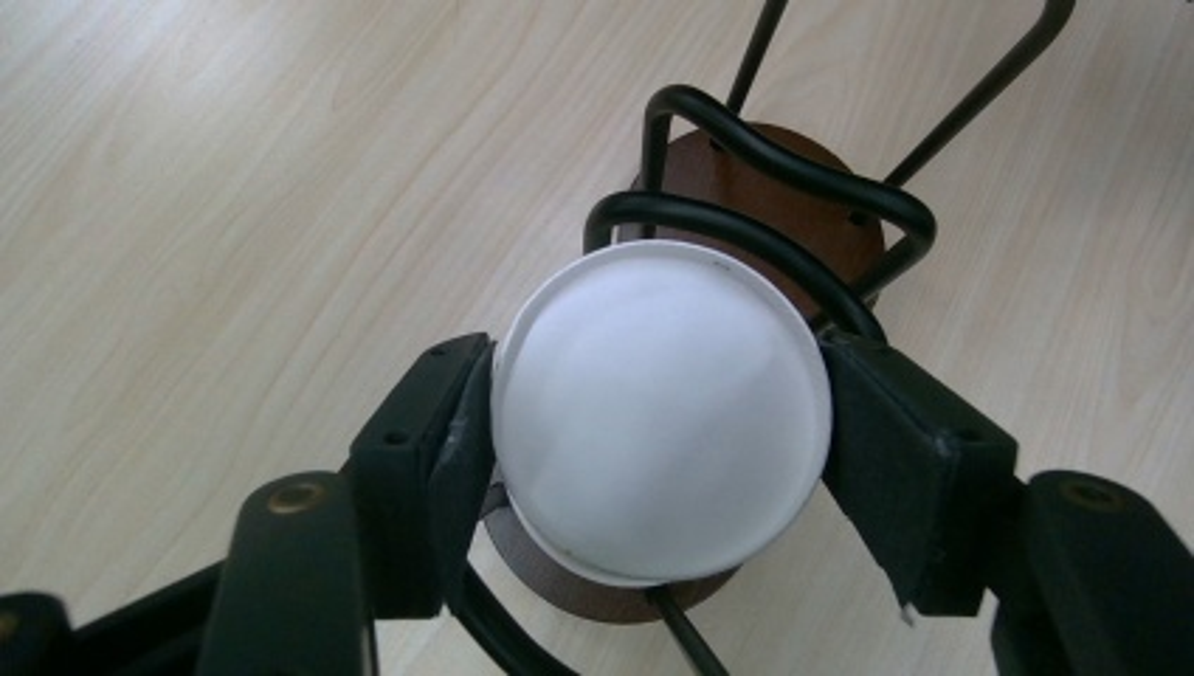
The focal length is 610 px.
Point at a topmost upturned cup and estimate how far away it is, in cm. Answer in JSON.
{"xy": [663, 409], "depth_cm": 8.9}
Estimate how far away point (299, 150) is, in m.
0.26
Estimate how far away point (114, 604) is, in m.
0.22
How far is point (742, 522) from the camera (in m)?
0.09
